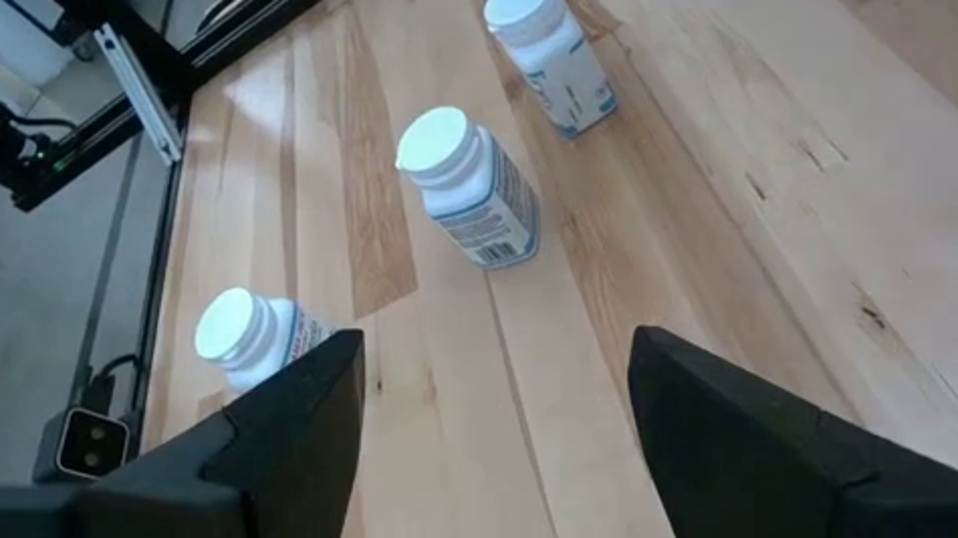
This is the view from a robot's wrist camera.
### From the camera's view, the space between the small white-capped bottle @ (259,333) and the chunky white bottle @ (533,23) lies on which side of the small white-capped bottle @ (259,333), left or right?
right

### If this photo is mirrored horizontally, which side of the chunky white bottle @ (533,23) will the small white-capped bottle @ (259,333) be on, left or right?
right

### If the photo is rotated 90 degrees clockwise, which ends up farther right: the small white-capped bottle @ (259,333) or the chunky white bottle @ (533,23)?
the chunky white bottle

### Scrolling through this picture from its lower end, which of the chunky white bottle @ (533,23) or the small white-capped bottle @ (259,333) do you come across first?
the small white-capped bottle

